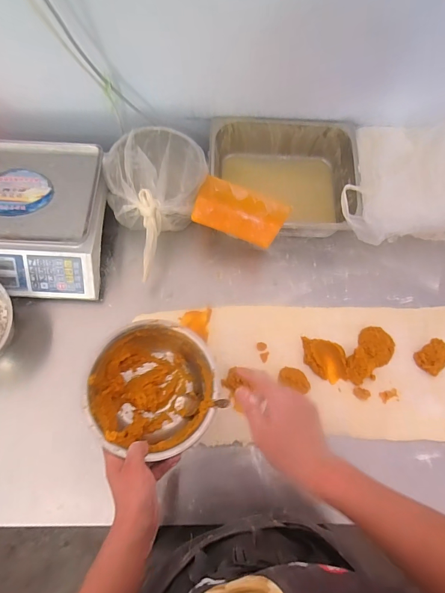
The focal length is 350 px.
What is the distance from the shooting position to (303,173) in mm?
872

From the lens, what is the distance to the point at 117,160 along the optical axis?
712 mm

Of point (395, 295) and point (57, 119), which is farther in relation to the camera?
point (57, 119)

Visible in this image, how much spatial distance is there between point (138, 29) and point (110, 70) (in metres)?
0.092

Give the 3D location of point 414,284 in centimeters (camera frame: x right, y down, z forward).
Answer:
(43.8, -2.8, 79.8)

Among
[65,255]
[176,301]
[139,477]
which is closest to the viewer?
[139,477]

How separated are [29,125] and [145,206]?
481 mm

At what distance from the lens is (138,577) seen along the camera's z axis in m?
0.409

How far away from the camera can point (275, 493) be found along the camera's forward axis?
0.649 m

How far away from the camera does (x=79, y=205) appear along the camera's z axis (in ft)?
2.273

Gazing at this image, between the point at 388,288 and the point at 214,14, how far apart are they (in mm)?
668

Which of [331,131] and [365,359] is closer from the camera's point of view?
[365,359]

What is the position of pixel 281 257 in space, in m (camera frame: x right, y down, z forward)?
(0.133, -0.088, 0.795)

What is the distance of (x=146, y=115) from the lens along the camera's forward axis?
0.776 m

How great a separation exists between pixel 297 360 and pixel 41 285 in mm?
549

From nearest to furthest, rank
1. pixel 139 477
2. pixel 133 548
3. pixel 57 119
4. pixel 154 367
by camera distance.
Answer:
pixel 133 548
pixel 139 477
pixel 154 367
pixel 57 119

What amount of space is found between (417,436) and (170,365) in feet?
1.648

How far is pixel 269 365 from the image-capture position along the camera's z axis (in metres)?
0.709

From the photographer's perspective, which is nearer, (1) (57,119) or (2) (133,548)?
(2) (133,548)

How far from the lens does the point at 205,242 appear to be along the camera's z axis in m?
0.806

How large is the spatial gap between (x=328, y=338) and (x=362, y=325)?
0.077 meters

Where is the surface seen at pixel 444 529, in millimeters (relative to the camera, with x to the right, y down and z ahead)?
(225, 236, 354)

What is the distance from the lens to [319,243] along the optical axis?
821mm
